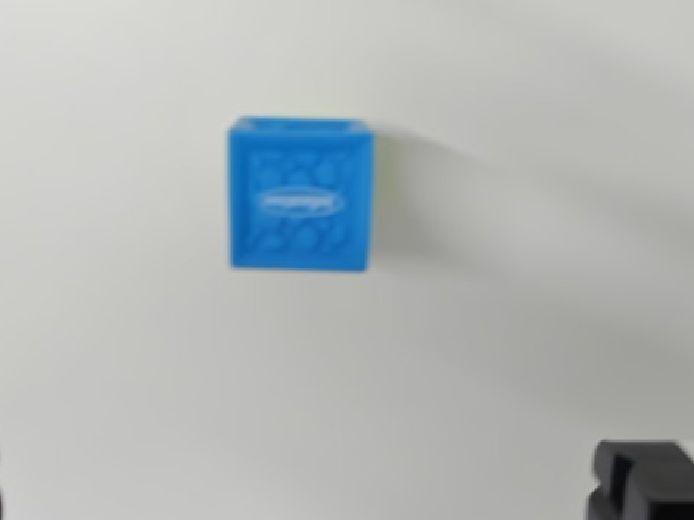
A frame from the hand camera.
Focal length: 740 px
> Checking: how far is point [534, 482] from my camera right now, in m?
0.429 meters
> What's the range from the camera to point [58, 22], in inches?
13.8 inches
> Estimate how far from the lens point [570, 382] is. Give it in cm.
41.3 centimeters
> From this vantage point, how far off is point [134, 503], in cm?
42.3 centimeters
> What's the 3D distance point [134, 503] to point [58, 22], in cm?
26.2 centimeters
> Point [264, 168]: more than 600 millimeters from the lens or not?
No
